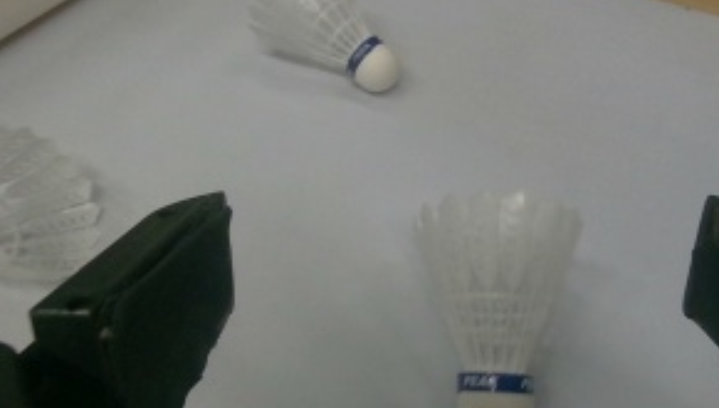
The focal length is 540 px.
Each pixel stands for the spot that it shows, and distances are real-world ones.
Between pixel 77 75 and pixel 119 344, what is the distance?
0.304 metres

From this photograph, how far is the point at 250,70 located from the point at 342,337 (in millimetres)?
173

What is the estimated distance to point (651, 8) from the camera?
331 millimetres

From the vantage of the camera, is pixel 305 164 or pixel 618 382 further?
pixel 305 164

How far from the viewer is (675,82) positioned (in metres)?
0.289

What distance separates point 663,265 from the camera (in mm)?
223

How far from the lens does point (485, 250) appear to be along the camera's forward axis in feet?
0.594

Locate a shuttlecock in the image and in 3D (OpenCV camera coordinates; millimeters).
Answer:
(497, 305), at (47, 34, 179)

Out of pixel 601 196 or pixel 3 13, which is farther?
pixel 3 13

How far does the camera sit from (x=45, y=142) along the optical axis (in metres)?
0.237

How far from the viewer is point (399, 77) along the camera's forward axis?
304 mm

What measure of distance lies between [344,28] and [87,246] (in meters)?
0.162

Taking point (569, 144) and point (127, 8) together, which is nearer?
point (569, 144)

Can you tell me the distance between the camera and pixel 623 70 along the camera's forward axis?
29.7 cm

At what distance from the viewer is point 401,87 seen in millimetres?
300

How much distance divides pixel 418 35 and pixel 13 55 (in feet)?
0.799

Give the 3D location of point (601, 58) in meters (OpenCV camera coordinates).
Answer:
(0.143, -0.086, 0.305)

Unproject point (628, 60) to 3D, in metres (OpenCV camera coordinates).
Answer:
(0.159, -0.085, 0.302)
